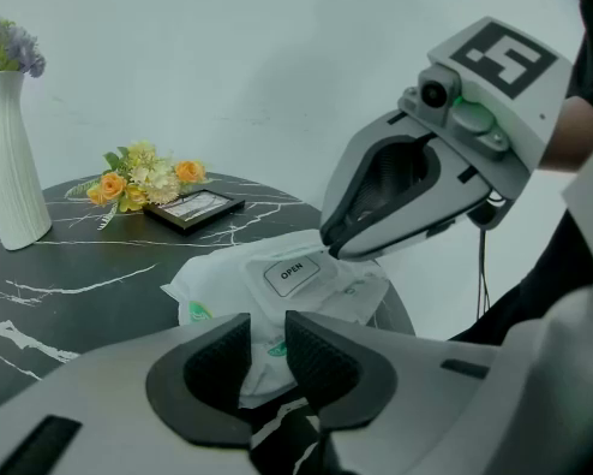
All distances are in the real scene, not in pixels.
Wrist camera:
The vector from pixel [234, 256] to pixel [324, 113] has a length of 43 cm.
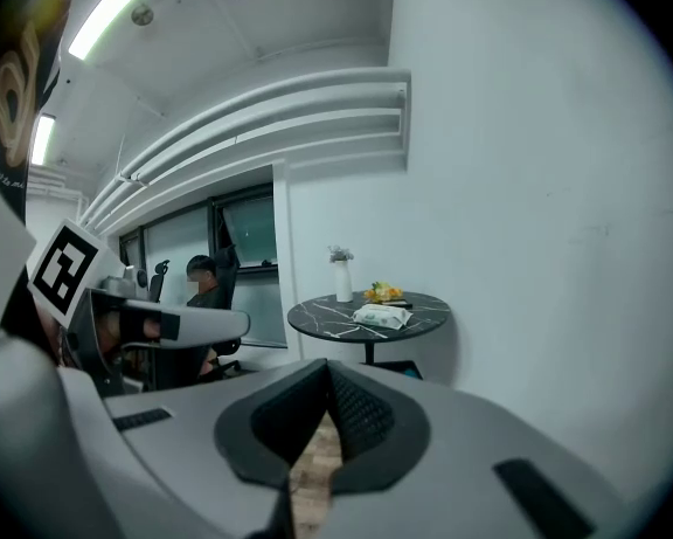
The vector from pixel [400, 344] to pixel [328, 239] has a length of 99 cm.
